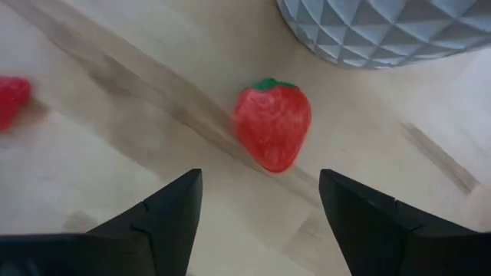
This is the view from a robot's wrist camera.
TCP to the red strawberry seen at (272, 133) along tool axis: 3 centimetres
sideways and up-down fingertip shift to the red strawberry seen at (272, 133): right by 0 centimetres; up by 1 centimetre
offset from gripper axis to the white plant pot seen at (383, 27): right by 5 centimetres; up by 6 centimetres
